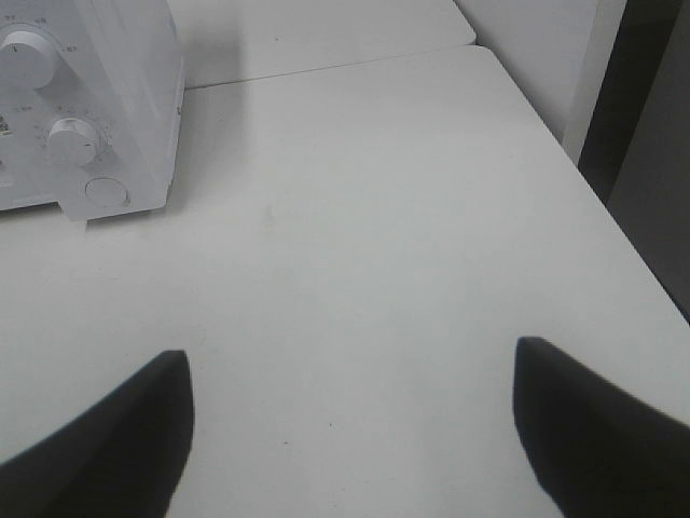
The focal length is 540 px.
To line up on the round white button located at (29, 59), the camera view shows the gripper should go up.
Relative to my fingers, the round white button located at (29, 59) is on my left.
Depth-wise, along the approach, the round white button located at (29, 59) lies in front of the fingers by 313 millimetres.
